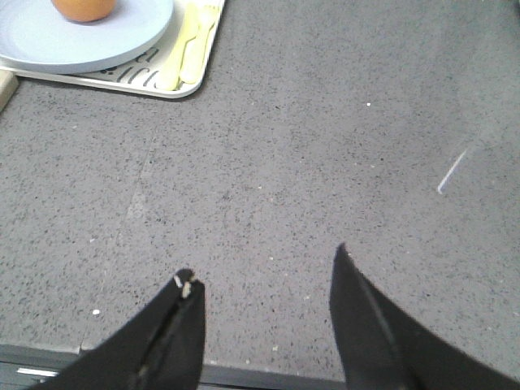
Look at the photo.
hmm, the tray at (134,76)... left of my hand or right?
left

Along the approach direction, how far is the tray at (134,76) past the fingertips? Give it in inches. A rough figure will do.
14

